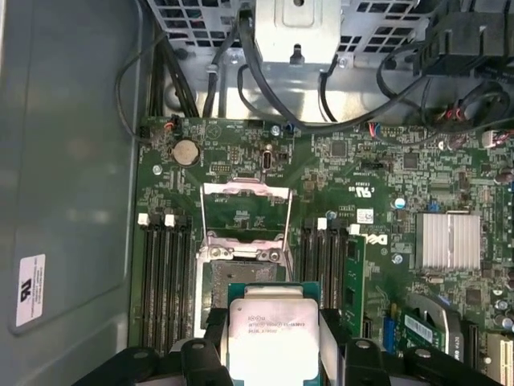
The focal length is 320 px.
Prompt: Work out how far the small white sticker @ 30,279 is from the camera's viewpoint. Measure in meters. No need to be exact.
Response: The distance from the camera to the small white sticker @ 30,279 is 0.15 m.

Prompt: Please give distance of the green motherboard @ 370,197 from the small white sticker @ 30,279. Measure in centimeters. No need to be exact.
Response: The vector from the green motherboard @ 370,197 to the small white sticker @ 30,279 has a length of 23 cm.

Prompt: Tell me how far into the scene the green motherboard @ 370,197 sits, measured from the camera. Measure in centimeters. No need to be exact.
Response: From the viewpoint of this photo, the green motherboard @ 370,197 is 25 cm away.

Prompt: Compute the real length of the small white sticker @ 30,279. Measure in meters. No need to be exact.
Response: In real life, the small white sticker @ 30,279 is about 0.03 m long.

